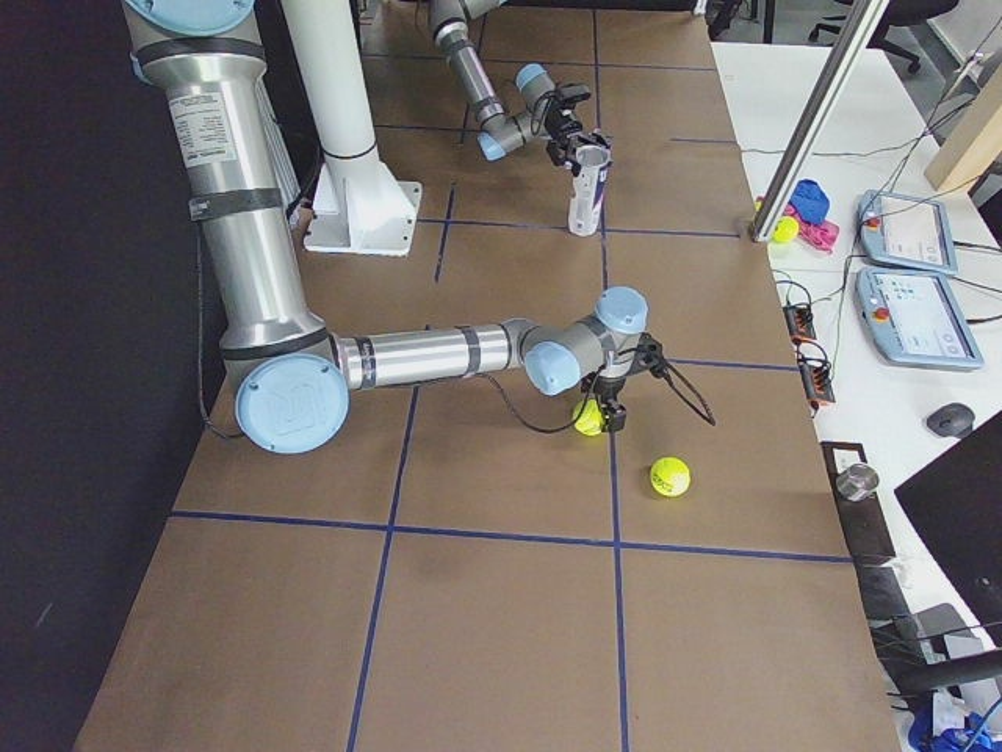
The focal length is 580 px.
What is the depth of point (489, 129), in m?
1.49
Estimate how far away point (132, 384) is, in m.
1.04
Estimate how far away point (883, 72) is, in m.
2.10
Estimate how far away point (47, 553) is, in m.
0.87
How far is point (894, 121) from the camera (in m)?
1.95
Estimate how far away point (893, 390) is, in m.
1.31
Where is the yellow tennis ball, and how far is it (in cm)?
(670, 475), 101.9 cm
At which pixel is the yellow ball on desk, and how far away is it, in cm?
(786, 231), 154.9 cm
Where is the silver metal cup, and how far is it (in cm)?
(857, 481), 108.8 cm
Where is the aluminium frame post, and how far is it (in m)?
(847, 58), 1.059 m
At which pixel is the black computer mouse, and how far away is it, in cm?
(952, 419), 124.8 cm
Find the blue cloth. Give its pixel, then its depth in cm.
(808, 198), 168.1 cm
